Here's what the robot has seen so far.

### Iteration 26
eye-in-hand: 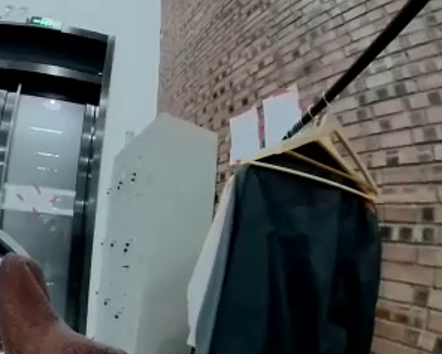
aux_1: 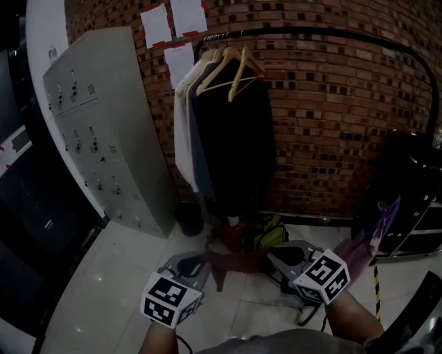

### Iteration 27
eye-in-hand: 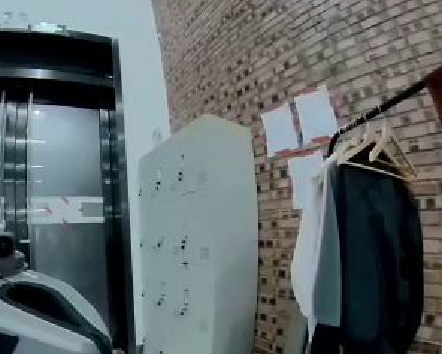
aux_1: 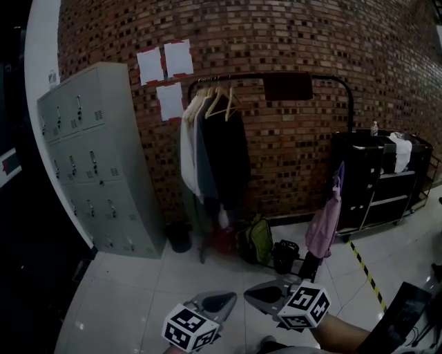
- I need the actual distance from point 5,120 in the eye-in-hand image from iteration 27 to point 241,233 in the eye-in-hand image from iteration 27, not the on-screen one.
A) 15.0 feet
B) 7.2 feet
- B) 7.2 feet
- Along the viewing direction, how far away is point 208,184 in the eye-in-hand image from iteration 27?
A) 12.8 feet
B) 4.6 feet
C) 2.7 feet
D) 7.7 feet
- B) 4.6 feet
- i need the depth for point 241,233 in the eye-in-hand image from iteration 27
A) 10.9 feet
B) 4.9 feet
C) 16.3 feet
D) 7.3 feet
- B) 4.9 feet
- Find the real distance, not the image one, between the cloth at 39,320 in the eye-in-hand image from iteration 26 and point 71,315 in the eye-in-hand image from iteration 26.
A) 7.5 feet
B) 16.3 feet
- A) 7.5 feet
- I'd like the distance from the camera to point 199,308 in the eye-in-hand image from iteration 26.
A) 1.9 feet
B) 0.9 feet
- A) 1.9 feet
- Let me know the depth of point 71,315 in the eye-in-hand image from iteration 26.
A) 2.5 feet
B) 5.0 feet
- B) 5.0 feet
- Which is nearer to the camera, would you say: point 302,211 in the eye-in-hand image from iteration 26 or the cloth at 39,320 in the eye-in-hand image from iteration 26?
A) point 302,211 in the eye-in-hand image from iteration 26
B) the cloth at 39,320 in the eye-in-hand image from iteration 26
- B) the cloth at 39,320 in the eye-in-hand image from iteration 26
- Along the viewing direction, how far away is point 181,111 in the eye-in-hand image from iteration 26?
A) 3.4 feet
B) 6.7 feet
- B) 6.7 feet
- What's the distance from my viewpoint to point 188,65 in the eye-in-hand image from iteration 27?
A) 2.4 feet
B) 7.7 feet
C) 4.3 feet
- B) 7.7 feet
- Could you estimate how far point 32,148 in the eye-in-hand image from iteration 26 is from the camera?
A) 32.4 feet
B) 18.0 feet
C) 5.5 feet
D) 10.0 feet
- C) 5.5 feet
